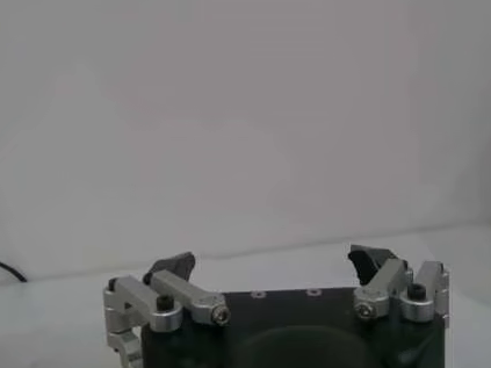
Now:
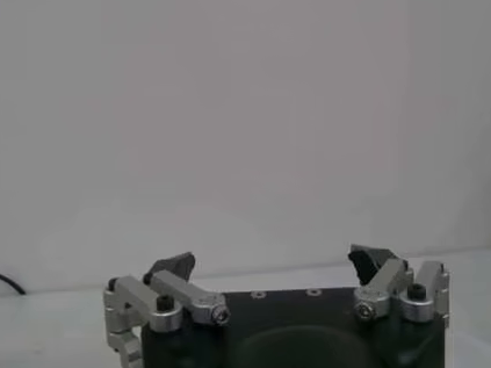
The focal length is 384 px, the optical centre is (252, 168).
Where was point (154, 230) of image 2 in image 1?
[153, 214]
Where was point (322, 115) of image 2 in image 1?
[315, 98]
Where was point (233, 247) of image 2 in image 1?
[231, 230]
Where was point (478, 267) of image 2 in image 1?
[468, 241]
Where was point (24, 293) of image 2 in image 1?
[25, 280]
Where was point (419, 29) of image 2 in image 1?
[407, 12]
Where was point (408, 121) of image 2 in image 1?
[398, 102]
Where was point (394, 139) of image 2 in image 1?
[385, 120]
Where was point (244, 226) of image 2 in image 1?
[241, 209]
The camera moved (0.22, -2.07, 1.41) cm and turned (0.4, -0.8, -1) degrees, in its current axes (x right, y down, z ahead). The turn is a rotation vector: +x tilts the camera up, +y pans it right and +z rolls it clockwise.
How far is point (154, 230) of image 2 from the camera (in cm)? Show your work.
Match in image 1: (153, 214)
Lens distortion: small
Corrected for the turn = (153, 214) rotated by (-0.4, 0.8, 1) degrees = (158, 215)
Parallax in y = 215 - 230 = -15 px
Pixels from centre = 215 - 168 = 47 px
Depth = (focal length · move down - pixels from centre · move ahead) / parallax = (384 · (-2.07) - 47 · 1.41) / (-15) = (-794.88 - 66.27) / (-15) = -861.15 / (-15) = 57.4 cm
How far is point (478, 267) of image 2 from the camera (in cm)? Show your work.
Match in image 1: (468, 241)
Lens distortion: small
Corrected for the turn = (468, 241) rotated by (-0.4, 0.8, 1) degrees = (474, 248)
Parallax in y = 248 - 267 = -19 px
Pixels from centre = 248 - 168 = 80 px
Depth = (focal length · move down - pixels from centre · move ahead) / parallax = (384 · (-2.07) - 80 · 1.41) / (-19) = (-794.88 - 112.8) / (-19) = -907.68 / (-19) = 47.8 cm
